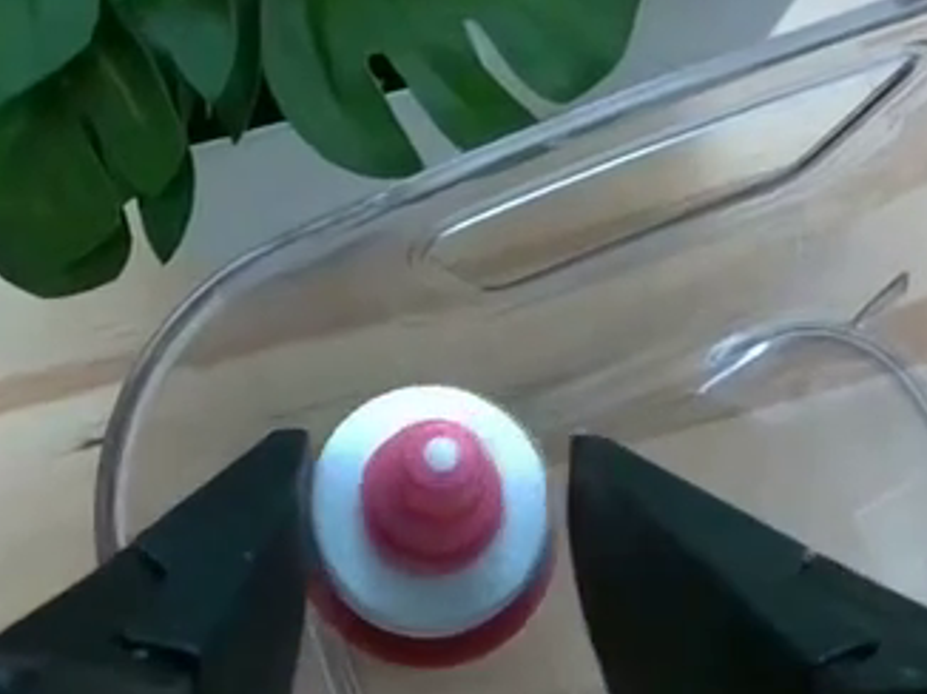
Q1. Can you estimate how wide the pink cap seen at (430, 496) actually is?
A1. It measures about 1.5cm.

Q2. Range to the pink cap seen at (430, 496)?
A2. About 9.5cm.

